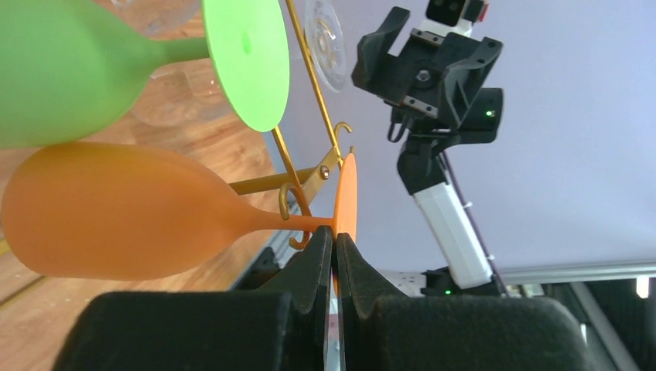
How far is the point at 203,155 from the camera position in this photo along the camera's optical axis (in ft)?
1.964

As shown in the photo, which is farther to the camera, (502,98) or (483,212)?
(483,212)

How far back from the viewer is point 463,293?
0.527m

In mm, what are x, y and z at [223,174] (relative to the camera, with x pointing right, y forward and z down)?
(-212, 639, -28)

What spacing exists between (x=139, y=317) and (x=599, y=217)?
94.7 cm

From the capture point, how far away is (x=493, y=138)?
43.4 cm

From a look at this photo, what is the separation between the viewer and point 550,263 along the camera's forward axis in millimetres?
818

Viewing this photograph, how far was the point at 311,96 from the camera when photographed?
0.809 meters

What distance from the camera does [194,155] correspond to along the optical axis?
22.65 inches

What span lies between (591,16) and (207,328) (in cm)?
82.4

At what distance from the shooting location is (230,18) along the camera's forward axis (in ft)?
0.432

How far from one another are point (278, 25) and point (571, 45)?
0.695 m

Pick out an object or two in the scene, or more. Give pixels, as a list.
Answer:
- orange glass (116, 212)

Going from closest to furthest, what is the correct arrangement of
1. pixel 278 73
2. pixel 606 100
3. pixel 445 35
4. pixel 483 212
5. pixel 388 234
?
1. pixel 278 73
2. pixel 445 35
3. pixel 606 100
4. pixel 483 212
5. pixel 388 234

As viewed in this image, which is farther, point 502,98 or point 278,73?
point 502,98

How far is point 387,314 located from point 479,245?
1.706 feet

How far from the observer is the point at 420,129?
1.471ft

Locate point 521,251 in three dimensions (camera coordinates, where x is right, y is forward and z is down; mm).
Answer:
(466, 825, 156)
